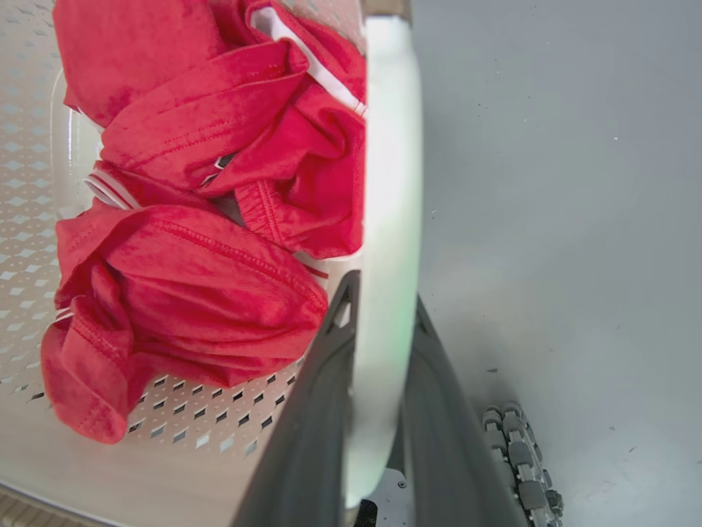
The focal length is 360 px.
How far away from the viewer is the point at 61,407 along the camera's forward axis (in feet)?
0.563

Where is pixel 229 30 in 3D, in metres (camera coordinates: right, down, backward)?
(-0.067, -0.128, -0.198)

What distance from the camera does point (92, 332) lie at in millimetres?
176

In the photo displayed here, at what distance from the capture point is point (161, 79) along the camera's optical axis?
0.634 feet

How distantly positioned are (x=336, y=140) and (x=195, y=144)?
75mm

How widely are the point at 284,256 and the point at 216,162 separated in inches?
2.52

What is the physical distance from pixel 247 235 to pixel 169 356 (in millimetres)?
78

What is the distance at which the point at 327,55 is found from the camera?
0.191 metres

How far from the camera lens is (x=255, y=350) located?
0.198 meters

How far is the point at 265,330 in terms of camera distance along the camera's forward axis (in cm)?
19.9

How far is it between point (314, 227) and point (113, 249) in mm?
105

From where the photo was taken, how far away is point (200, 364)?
0.665ft

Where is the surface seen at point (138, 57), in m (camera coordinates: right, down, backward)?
(-0.111, -0.108, -0.190)

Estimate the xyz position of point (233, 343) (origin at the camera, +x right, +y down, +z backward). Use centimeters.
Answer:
(-6.3, 4.3, -19.8)

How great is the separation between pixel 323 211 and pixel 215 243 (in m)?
0.060

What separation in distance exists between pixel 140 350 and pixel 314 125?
6.00 inches

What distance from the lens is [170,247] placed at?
190mm

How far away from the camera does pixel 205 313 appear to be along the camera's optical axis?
0.642 ft
